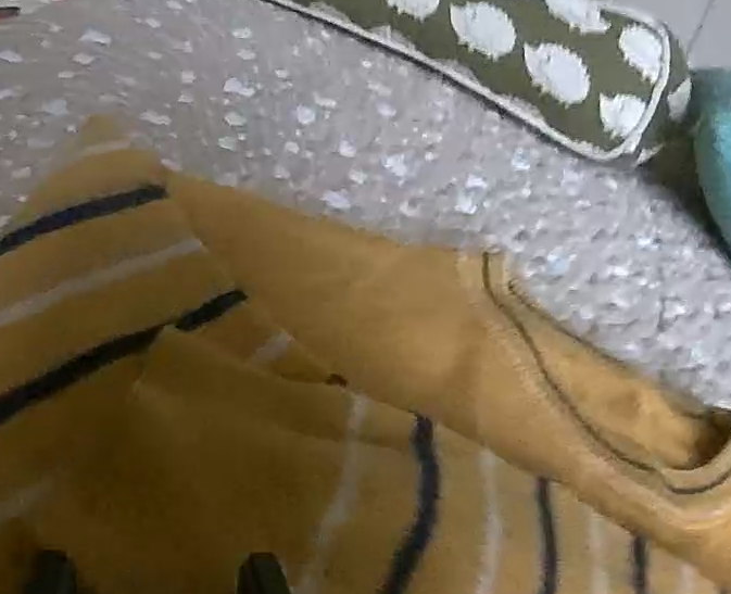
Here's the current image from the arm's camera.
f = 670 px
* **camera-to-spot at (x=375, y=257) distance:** 0.250 m.
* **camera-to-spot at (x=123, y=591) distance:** 0.118 m.
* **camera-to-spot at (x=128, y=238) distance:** 0.181 m.
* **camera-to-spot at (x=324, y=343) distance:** 0.214 m.
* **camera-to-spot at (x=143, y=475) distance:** 0.136 m.
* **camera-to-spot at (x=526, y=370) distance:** 0.233 m.
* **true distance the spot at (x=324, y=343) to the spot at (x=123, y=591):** 0.111 m.
